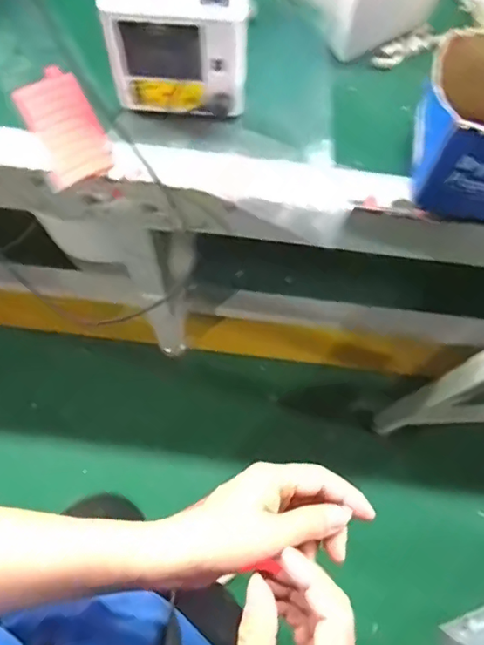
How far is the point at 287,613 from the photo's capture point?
311mm

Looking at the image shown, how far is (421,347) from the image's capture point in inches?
51.57

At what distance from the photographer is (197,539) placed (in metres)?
0.30

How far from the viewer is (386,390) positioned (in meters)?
1.28

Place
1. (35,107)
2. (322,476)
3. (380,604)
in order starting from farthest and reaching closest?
1. (380,604)
2. (35,107)
3. (322,476)

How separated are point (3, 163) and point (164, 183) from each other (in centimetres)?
18.0

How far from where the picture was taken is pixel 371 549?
122.4 cm

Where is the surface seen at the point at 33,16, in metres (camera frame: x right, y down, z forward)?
(-0.241, -0.351, 0.646)

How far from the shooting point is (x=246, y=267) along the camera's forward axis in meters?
1.28

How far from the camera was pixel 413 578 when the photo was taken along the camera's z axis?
3.798ft

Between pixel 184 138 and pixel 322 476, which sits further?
pixel 184 138

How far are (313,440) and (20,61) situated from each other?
39.71 inches

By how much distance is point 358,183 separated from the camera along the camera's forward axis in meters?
0.59

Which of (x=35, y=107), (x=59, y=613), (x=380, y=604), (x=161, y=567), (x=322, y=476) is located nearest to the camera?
(x=161, y=567)

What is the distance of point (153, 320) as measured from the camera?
4.059ft

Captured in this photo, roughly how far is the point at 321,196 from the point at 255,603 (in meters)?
0.43

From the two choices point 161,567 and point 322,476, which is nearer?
point 161,567

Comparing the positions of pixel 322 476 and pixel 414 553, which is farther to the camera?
pixel 414 553

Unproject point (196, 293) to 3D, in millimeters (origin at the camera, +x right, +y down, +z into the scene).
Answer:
(-100, -62, 1211)

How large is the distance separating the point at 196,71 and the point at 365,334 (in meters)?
0.86

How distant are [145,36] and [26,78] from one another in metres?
0.19

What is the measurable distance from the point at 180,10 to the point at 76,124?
17.6cm

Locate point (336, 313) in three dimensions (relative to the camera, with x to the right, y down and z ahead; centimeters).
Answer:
(21.9, -1.9, 127.6)
